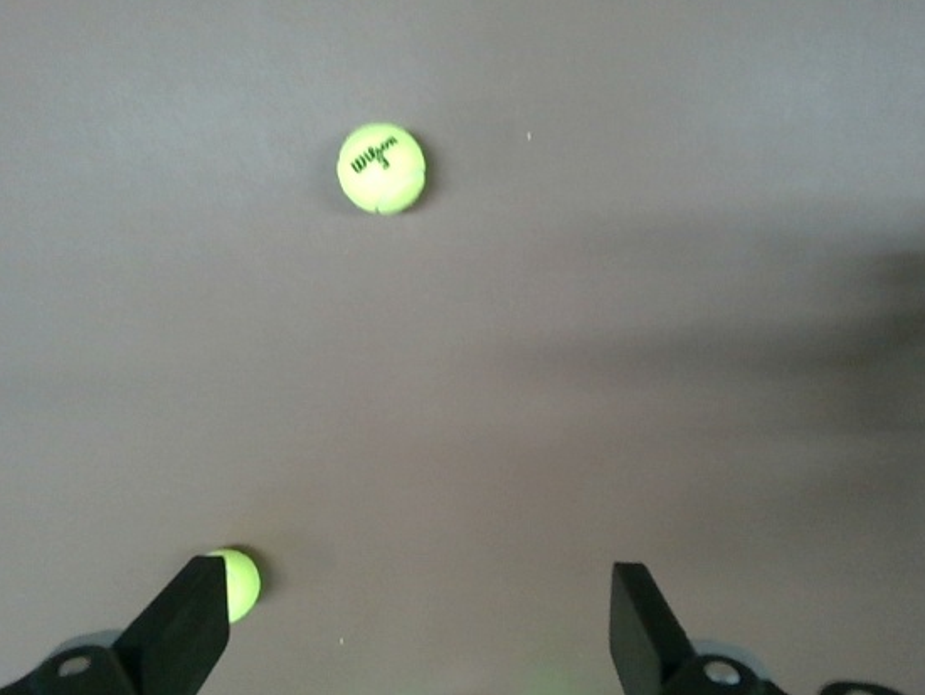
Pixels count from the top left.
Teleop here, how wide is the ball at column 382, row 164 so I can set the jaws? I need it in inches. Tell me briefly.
roughly 2.6 inches
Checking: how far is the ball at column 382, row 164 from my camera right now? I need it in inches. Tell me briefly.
The ball at column 382, row 164 sits about 19.2 inches away.
